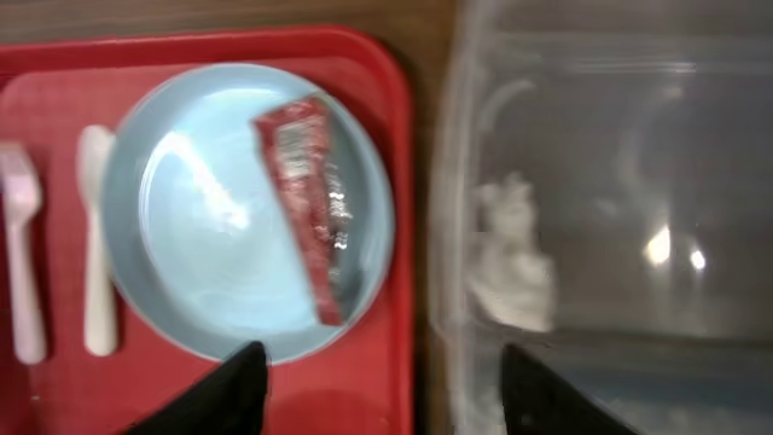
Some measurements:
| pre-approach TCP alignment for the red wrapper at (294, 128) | left: 2.1 inches, up: 0.9 inches |
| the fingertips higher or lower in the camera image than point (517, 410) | higher |
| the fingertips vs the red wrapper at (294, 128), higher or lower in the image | lower |
